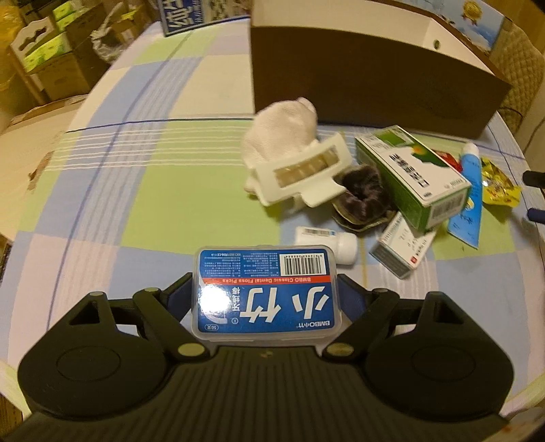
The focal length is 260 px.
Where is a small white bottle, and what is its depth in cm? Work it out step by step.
Position in the image: (343, 243)
Opposite edges: (294, 239), (357, 250)
Size in pixels = √((357 − 294)² + (250 − 239)²) = 64 px
Physical size ≈ 4.8 cm
Depth = focal length × physical size ÷ size in pixels = 260 × 4.8 ÷ 64 = 19.5 cm
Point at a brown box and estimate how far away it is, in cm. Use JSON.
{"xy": [370, 63], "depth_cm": 20.3}
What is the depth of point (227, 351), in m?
0.06
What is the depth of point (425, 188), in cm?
16.3
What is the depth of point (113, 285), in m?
0.19
